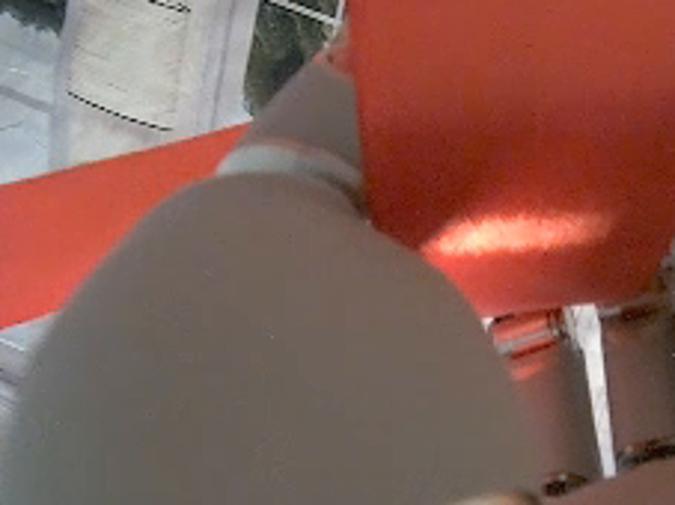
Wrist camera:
Question: Estimate the true distance between the spot at (x=37, y=99) and the spot at (x=7, y=105).
Answer: About 3.7 centimeters.

Question: Estimate the true distance between the spot at (x=99, y=138) and the spot at (x=215, y=43).
Answer: About 15.7 centimeters.

Question: Estimate the true distance between the spot at (x=7, y=357) and the spot at (x=203, y=49).
Answer: About 40.1 centimeters.

